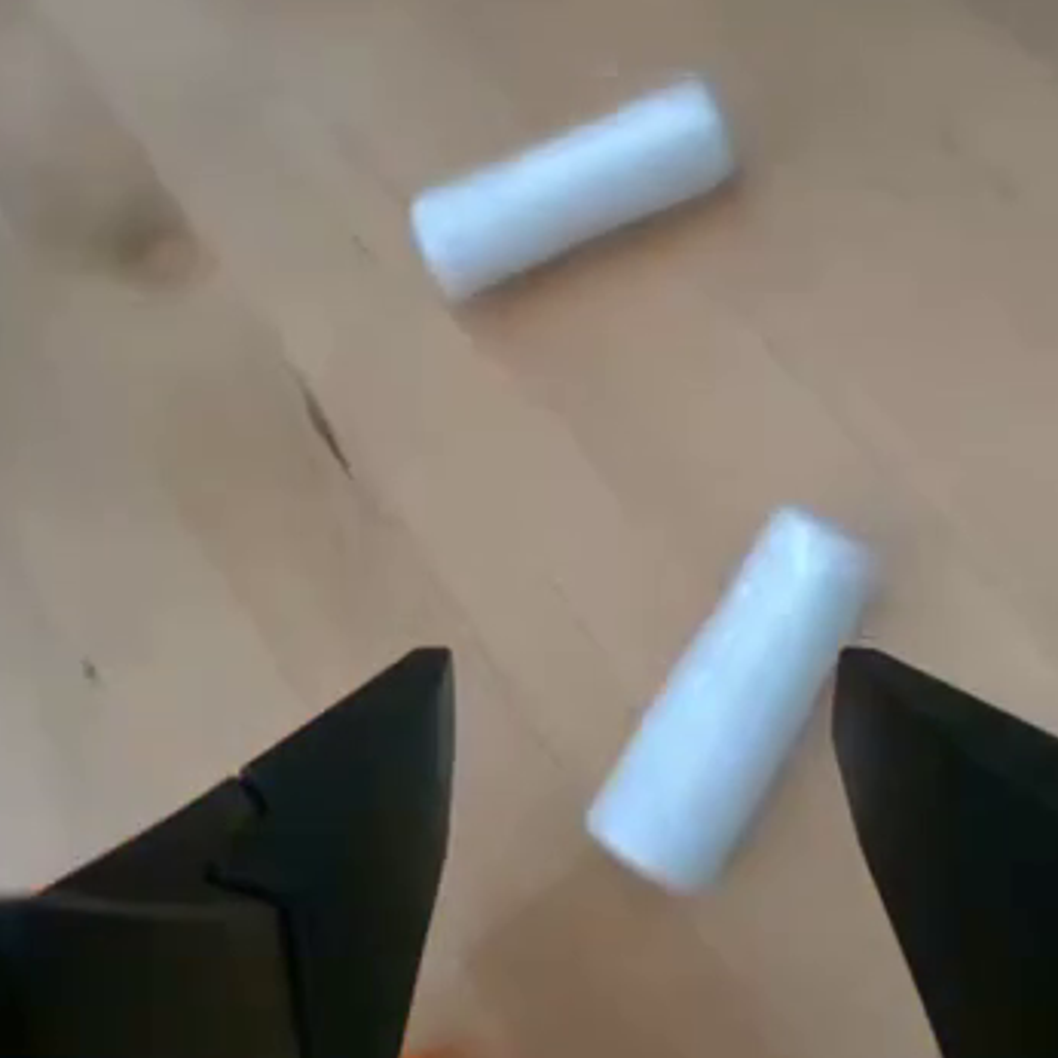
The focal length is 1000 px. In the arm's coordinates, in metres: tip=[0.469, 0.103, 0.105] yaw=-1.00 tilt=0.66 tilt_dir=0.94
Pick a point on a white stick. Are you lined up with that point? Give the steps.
White stick: at (640, 160)
Where the gripper would land if it went straight down: (744, 724)
Gap right in the image ~ -0.018 m
Gap up in the image ~ 0.127 m
Image right, in the arm's axes = (cos(yaw), sin(yaw)) = (cos(-1.00), sin(-1.00)) = (0.540, -0.841)
Image up, in the arm's axes = (-sin(yaw), cos(yaw)) = (0.841, 0.540)
Move = gap right * image right + gap up * image up = -0.018 * (0.540, -0.841) + 0.127 * (0.841, 0.540) = (0.097, 0.084) m
Goal = tip + move = (0.469, 0.103) + (0.097, 0.084) = (0.566, 0.187) m
Length of the move = sqrt(0.097**2 + 0.084**2) = 0.128 m
Lined up (within 0.02 m)? 0.128 >= 0.02, so no
